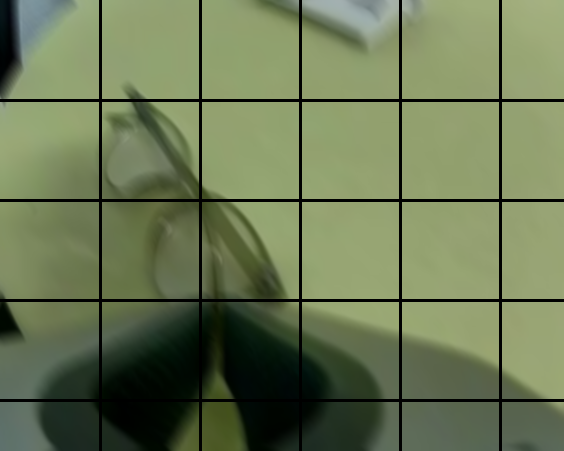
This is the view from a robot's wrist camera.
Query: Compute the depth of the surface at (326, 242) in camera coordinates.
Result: 5.1 in
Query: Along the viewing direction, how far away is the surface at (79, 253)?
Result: 5.1 in
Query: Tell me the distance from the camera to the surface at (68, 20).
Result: 9.2 in
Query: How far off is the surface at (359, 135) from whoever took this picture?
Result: 5.7 in
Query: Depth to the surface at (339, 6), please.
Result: 6.3 in
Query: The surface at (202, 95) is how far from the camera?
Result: 6.4 in
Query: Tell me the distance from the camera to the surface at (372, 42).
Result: 6.7 in
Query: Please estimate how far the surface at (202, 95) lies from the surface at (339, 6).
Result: 4.7 in
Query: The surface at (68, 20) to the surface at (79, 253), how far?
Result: 14.2 in
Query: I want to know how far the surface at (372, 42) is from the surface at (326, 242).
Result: 5.8 in
